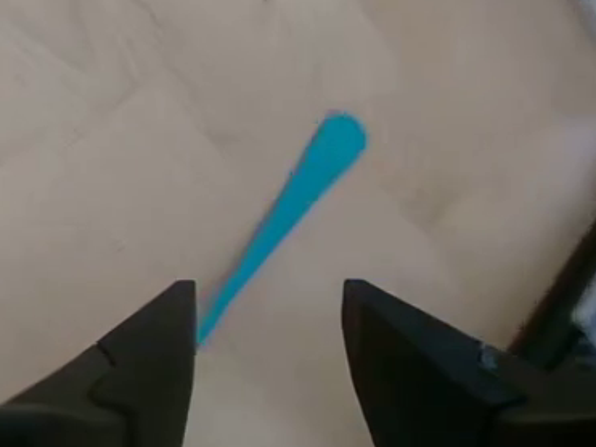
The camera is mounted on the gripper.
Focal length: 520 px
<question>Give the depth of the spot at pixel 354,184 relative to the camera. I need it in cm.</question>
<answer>About 22.8 centimeters</answer>
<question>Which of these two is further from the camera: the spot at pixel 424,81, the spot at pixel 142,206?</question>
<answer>The spot at pixel 424,81</answer>
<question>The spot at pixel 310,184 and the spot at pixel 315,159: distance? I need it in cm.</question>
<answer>About 1.0 centimeters</answer>
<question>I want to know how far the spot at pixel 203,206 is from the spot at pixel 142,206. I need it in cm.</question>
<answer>About 2.3 centimeters</answer>
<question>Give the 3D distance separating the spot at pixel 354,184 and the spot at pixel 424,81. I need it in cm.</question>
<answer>About 6.2 centimeters</answer>
